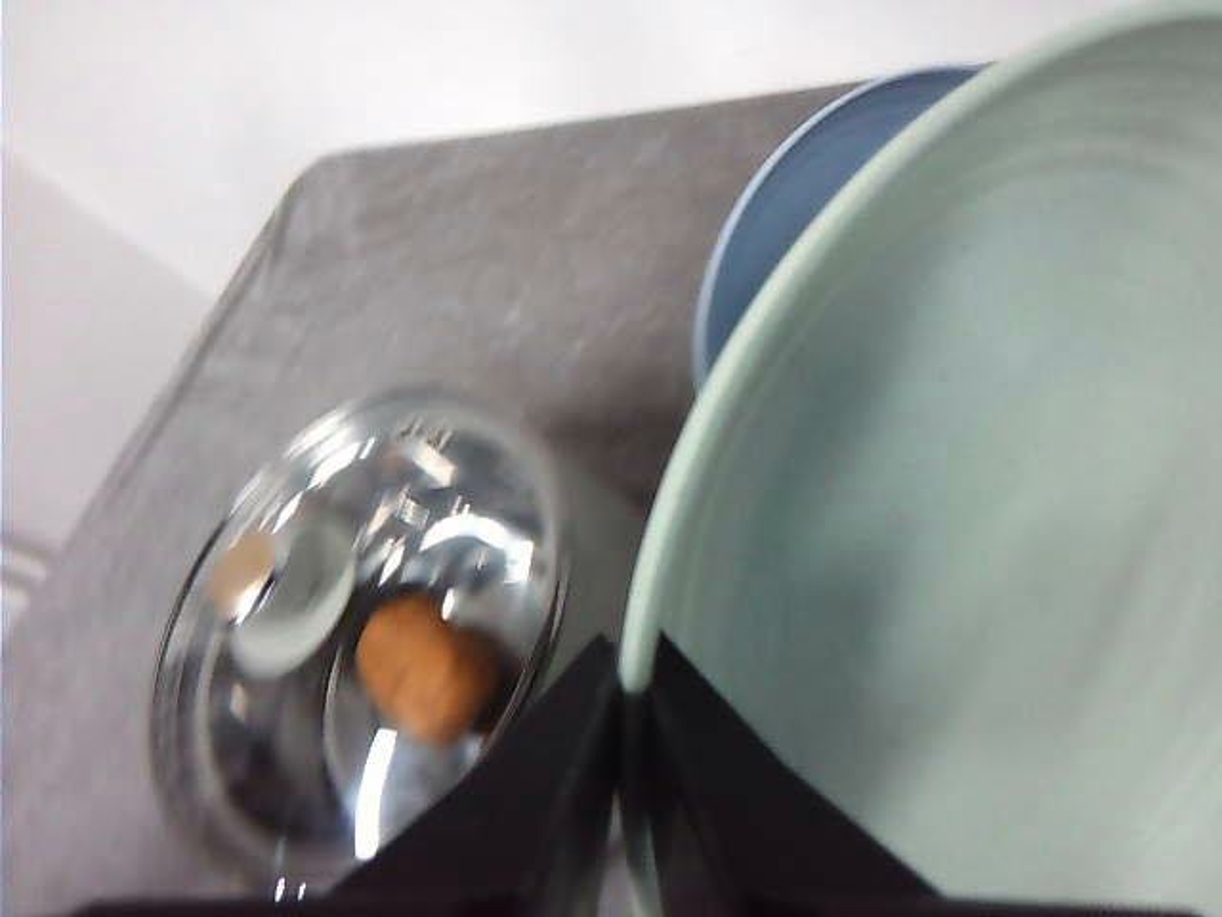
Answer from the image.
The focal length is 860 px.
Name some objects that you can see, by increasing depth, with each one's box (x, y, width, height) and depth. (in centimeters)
blue plate: [693, 67, 287, 321]; 33.2 cm
stainless steel pot: [151, 392, 491, 508]; 44.0 cm

